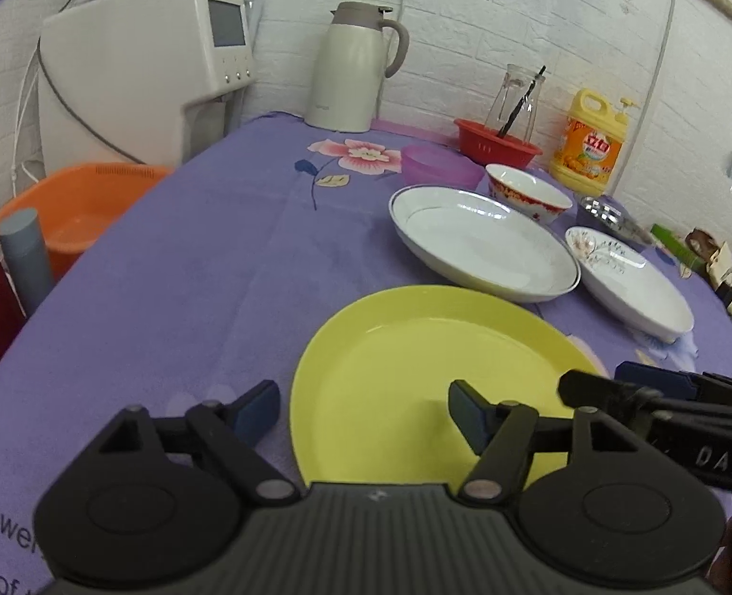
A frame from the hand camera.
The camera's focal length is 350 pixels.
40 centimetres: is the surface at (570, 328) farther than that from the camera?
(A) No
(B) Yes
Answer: A
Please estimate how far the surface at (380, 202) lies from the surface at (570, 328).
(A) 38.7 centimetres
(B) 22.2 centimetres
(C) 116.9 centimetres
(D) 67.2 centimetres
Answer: B
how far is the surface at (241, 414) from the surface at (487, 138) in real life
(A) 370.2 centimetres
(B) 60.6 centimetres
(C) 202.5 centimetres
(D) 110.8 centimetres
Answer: B
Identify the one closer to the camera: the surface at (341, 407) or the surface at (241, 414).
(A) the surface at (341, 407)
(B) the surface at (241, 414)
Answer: B
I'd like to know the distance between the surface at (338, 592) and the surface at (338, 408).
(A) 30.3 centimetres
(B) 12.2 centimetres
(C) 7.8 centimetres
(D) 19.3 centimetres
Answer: B
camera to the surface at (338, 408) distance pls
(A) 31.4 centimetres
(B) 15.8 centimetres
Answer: B
